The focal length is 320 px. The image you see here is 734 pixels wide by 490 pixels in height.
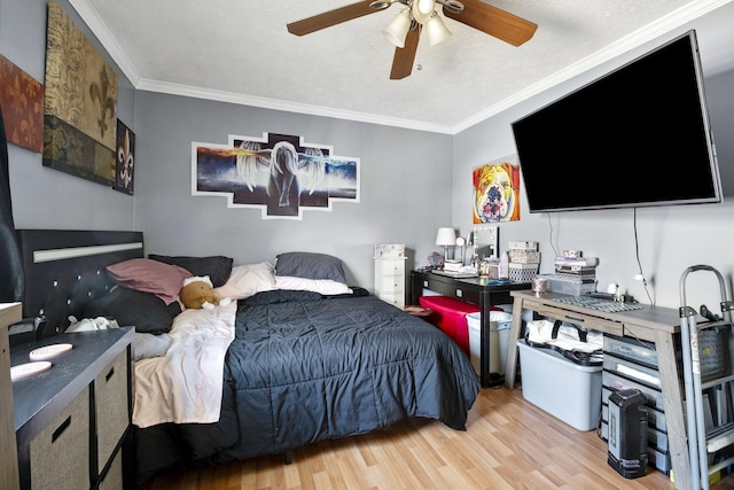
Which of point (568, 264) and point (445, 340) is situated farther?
point (568, 264)

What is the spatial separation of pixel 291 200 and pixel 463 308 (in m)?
1.96

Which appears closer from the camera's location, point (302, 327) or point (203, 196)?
point (302, 327)

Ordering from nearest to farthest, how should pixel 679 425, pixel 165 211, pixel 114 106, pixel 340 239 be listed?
1. pixel 679 425
2. pixel 114 106
3. pixel 165 211
4. pixel 340 239

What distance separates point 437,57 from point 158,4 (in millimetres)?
1782

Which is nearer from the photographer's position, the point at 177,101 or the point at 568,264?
the point at 568,264

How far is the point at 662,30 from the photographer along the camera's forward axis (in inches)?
76.2

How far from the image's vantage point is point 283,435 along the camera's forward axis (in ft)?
5.06

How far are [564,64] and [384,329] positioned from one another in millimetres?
2394

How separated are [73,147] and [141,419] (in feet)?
4.68

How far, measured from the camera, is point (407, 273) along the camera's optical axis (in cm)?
369

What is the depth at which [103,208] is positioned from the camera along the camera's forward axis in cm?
215

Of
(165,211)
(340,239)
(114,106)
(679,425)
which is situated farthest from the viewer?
(340,239)

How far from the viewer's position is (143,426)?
136cm

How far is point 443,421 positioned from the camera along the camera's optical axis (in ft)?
5.89

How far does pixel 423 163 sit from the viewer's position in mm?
3748

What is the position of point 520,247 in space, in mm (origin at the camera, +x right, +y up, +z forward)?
(1352, -20, 2803)

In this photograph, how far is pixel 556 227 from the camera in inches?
103

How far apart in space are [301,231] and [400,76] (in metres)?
1.77

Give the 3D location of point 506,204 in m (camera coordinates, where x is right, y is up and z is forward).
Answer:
(1.34, 0.39, 3.06)

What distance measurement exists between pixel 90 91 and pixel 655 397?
11.5ft

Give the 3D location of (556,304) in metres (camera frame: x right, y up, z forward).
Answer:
(1.22, -0.38, 2.05)

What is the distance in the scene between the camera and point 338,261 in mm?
3184
